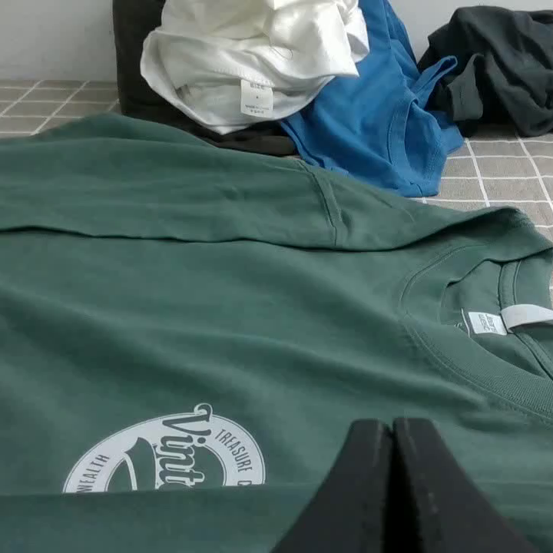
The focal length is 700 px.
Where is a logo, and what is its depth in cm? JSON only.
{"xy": [186, 450], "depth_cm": 31.7}
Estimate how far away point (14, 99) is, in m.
0.707
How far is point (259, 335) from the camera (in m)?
0.385
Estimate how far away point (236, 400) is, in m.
0.340
